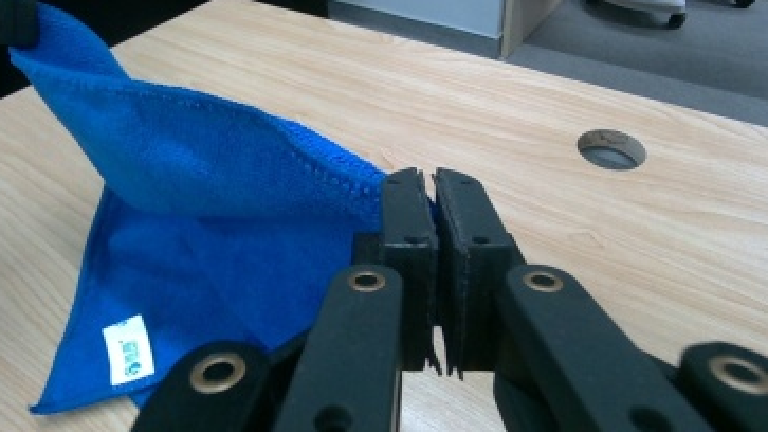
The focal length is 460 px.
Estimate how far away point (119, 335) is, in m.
0.26
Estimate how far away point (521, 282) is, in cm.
6.9
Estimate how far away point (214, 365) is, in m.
0.06
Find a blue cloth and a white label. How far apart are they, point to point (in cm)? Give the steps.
Blue cloth: at (191, 278), depth ≈ 27.7 cm
White label: at (130, 352), depth ≈ 25.3 cm
Offset in the image plane ≈ 4.4 cm
Depth offset = 27.7 − 25.3 = 2.4 cm
Total distance = √(offset in the image plane² + depth offset²) = √(4.4² + 2.4²) = 5.0 cm
